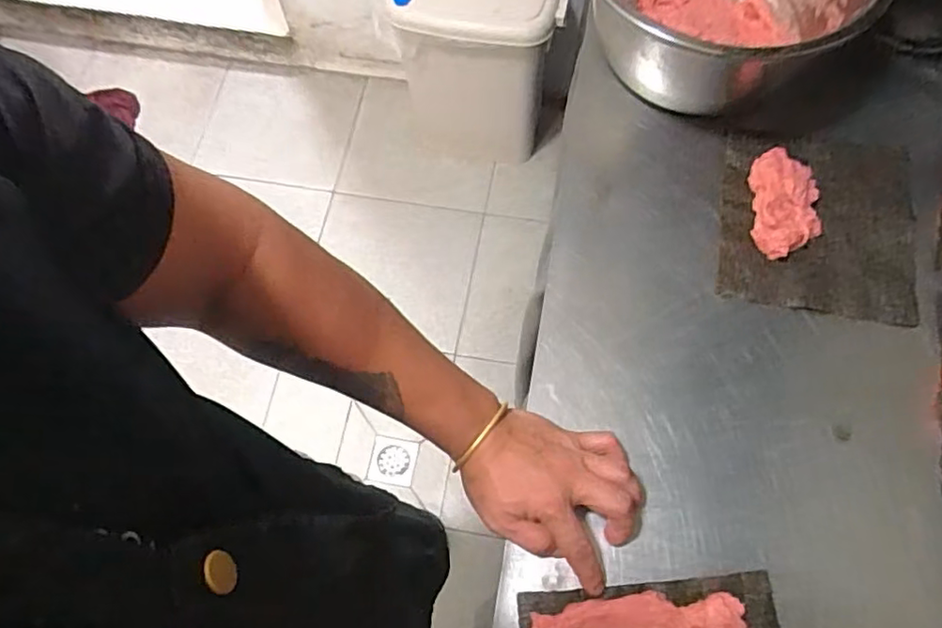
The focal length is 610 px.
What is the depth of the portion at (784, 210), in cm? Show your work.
Endpoints: (778, 147), (785, 259)
Actual span ≈ 10.8 cm
Span in the image = √((785 − 778)² + (259 − 147)²) = 112 px
Distance from the camera = focal length × actual span / span in the image = 610 × 10.8 / 112 = 58.8 cm
